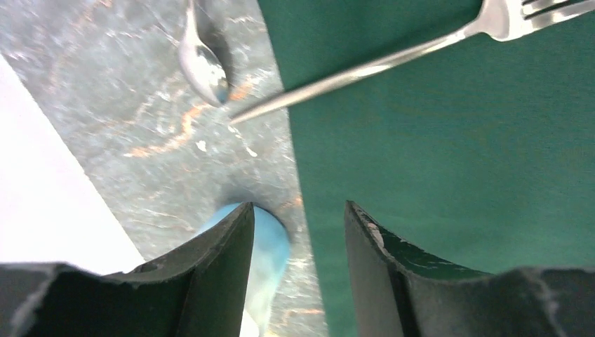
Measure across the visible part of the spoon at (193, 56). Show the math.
True size ≈ 2.3 cm
Edge pixels: (180, 63), (211, 49)
Size in the image = √((211 − 180)² + (63 − 49)²) = 34 px
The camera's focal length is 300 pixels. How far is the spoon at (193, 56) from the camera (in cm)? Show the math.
Distance = focal length × true size ÷ size in the image = 300 × 2.3 ÷ 34 = 20.3 cm
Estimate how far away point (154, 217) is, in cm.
35.0
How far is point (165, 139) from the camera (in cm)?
26.5
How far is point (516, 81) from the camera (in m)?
0.148
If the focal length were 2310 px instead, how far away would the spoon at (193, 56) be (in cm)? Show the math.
Distance = focal length × true size ÷ size in the image = 2310 × 2.3 ÷ 34 = 156.3 cm
